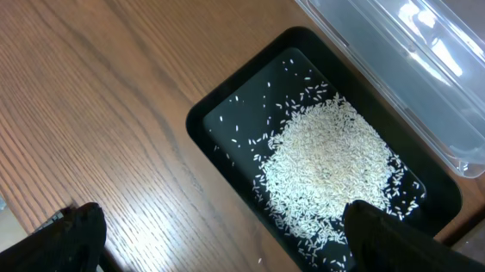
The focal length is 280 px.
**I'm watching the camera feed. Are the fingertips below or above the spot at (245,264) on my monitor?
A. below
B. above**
B

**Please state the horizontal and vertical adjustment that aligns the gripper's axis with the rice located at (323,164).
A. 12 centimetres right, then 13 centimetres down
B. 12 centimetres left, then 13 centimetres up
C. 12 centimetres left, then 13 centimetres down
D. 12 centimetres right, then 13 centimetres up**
A

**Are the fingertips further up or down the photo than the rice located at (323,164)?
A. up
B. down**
B

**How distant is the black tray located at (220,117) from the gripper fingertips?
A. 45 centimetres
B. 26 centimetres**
B

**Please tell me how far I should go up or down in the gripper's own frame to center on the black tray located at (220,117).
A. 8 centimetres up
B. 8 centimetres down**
B

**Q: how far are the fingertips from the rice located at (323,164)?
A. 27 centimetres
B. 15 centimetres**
A

